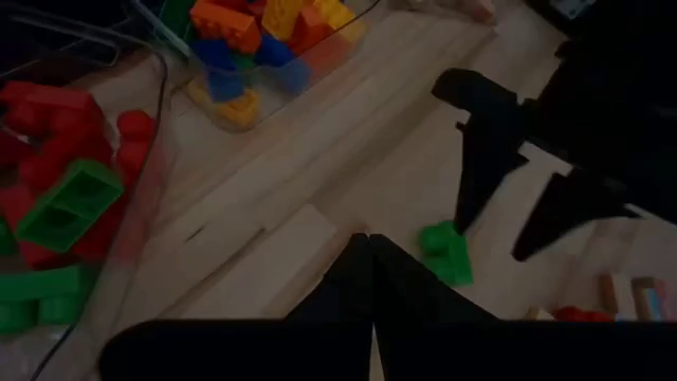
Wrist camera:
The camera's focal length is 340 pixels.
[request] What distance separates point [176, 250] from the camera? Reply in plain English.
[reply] Point [176, 250] is at a depth of 30.5 cm.
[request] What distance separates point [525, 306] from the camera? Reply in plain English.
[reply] Point [525, 306] is at a depth of 36.6 cm.
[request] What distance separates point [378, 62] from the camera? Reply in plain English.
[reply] Point [378, 62] is at a depth of 45.5 cm.
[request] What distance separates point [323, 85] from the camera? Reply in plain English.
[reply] Point [323, 85] is at a depth of 41.7 cm.
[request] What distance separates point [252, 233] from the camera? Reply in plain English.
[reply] Point [252, 233] is at a depth of 32.7 cm.
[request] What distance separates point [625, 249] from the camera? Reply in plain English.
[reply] Point [625, 249] is at a depth of 43.4 cm.
